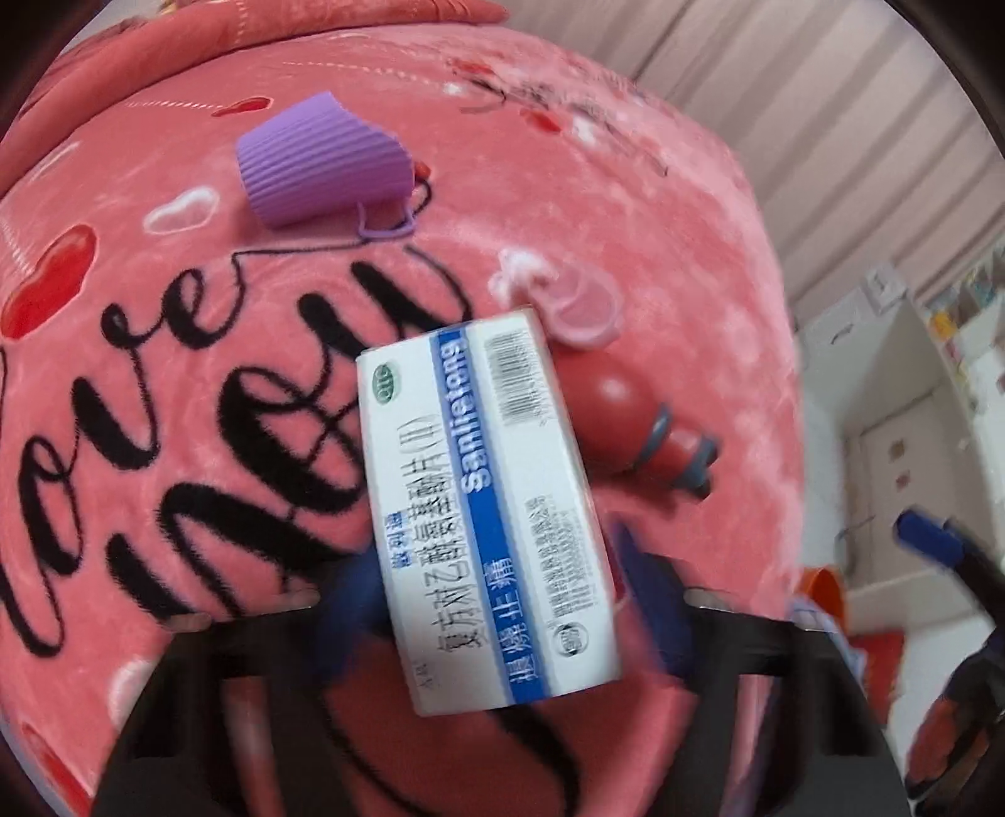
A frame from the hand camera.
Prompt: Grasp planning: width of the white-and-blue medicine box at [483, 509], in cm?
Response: 5.9 cm

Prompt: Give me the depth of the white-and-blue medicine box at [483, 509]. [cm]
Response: 9.7 cm

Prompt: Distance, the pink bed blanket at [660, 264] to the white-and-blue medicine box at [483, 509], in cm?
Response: 21.6 cm

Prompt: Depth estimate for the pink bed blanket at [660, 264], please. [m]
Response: 0.226 m

